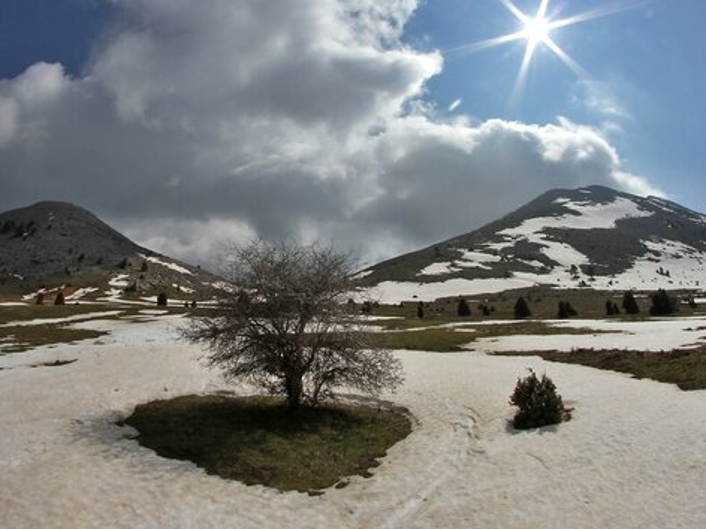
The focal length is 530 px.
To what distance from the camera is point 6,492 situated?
15.1 m

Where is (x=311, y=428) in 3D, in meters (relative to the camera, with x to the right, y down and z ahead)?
(-1.87, 7.38, 23.82)

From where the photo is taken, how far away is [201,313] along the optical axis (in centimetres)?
2642

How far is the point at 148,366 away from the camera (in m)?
37.9

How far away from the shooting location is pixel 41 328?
59.0 m

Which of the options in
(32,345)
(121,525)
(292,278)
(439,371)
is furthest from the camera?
(32,345)

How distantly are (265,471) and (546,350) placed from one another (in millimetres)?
35293

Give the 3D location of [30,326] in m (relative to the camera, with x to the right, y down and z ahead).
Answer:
(-37.45, 7.27, 59.84)

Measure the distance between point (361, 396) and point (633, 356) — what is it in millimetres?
20061

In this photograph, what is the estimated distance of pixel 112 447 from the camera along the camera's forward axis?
64.9 ft

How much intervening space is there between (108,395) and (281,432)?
11461mm

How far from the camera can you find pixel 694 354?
117 ft

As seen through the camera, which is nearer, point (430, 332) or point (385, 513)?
point (385, 513)

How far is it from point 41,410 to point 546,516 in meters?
22.2

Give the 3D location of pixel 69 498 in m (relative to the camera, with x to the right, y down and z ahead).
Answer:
(-8.11, 6.71, 14.80)

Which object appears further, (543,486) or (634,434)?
(634,434)

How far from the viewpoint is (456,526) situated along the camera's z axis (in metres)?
14.4

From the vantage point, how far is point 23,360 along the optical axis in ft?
127

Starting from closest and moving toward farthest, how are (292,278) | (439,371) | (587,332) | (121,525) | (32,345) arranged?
(121,525) → (292,278) → (439,371) → (32,345) → (587,332)

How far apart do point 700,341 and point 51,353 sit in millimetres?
51618

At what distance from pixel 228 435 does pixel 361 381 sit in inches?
269

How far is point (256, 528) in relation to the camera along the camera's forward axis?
542 inches

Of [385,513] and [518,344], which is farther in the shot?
[518,344]
